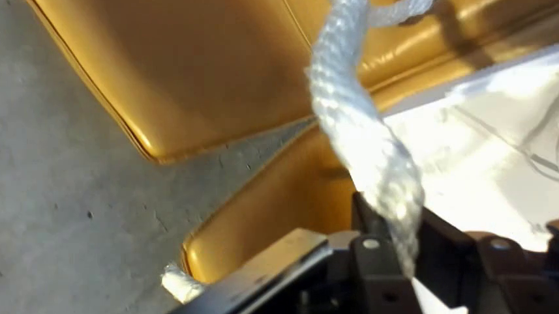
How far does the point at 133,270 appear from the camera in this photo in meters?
0.489

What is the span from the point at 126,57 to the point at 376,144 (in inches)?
11.18

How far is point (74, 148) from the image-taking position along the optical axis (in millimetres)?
473

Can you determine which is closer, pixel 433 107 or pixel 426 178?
pixel 433 107

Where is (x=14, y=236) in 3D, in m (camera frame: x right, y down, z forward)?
(-0.216, 0.065, 0.403)

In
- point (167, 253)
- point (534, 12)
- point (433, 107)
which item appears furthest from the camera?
point (167, 253)

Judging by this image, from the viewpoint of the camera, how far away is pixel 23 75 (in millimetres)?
457

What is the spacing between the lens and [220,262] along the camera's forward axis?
16.47 inches

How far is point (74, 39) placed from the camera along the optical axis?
374 mm

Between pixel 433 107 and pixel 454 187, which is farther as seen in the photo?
pixel 454 187

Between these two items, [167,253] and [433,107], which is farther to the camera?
[167,253]

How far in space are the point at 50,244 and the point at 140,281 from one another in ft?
0.335

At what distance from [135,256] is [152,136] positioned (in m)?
0.179

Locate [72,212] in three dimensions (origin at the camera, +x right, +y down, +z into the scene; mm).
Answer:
(-190, 51, 452)

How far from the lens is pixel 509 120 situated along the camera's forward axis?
1.621 ft

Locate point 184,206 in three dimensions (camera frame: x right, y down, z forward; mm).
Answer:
(-111, 59, 571)

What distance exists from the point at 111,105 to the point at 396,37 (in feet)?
1.026

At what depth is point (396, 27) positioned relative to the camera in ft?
1.721

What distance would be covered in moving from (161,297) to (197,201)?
126 mm

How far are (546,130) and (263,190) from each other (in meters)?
0.297

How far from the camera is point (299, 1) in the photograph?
56.0 centimetres

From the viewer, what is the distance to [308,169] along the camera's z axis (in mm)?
528

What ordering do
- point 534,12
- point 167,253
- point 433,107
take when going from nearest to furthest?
point 433,107 < point 534,12 < point 167,253
